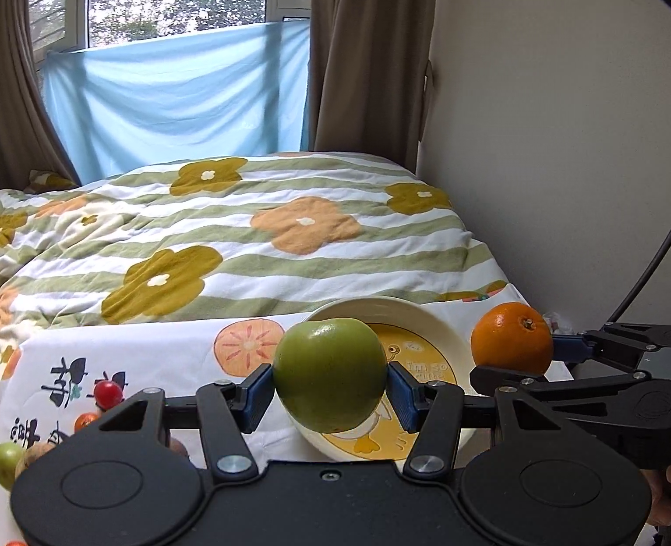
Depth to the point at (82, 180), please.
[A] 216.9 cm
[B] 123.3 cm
B

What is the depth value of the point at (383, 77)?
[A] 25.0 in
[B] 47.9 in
B

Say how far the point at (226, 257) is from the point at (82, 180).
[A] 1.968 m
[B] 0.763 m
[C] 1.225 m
C

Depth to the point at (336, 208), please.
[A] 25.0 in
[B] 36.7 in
B

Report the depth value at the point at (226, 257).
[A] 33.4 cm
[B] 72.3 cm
B

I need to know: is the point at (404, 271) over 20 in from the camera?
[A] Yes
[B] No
A

